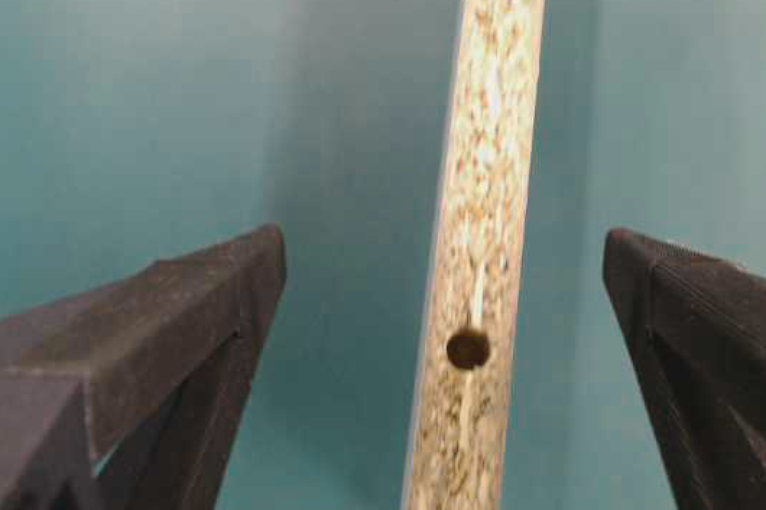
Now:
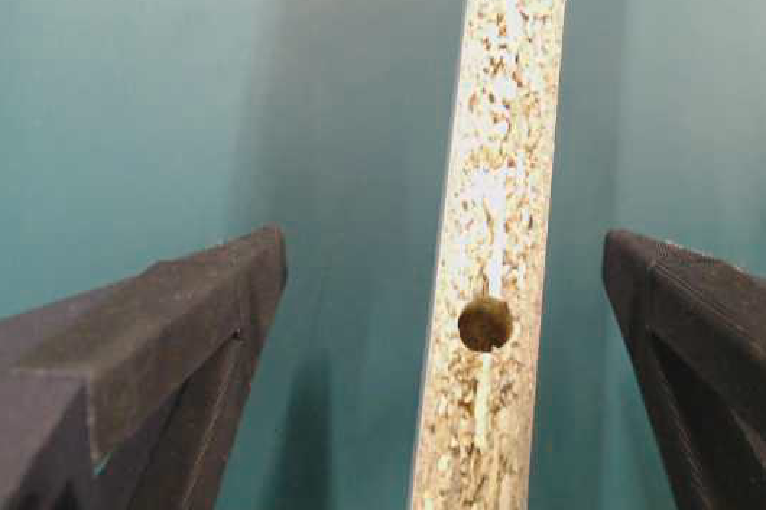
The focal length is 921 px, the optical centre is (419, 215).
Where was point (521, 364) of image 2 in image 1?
[497, 382]
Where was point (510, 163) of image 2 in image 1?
[490, 216]
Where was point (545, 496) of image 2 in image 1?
[520, 484]
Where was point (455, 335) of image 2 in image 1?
[444, 357]
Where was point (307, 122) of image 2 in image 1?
[319, 163]
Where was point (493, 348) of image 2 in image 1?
[475, 367]
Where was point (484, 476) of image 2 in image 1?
[467, 471]
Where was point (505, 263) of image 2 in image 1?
[485, 299]
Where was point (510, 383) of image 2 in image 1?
[489, 397]
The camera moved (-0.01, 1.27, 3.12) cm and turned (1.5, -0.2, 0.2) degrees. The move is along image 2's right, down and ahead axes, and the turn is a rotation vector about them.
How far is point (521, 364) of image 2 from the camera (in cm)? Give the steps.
Same point in image 1: (497, 382)
Lens distortion: small
With the camera's turn undone = (497, 382) rotated by (-1.5, 0.2, -0.2) degrees = (501, 407)
Disparity in y = 407 - 364 = 43 px
Pixels from centre = 407 - 215 = 192 px
Depth = (focal length * move down - pixels from centre * move ahead) / disparity = (921 * 1.27 - 192 * 3.12) / 43 = (1169.67 - 599.04) / 43 = 570.63 / 43 = 13.3 cm
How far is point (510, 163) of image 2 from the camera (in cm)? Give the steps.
Same point in image 1: (490, 216)
Lens distortion: small
With the camera's turn undone = (490, 216) rotated by (-1.5, 0.2, -0.2) degrees = (493, 240)
Disparity in y = 240 - 163 = 77 px
Pixels from centre = 240 - 215 = 25 px
Depth = (focal length * move down - pixels from centre * move ahead) / disparity = (921 * 1.27 - 25 * 3.12) / 77 = (1169.67 - 78) / 77 = 1091.67 / 77 = 14.2 cm
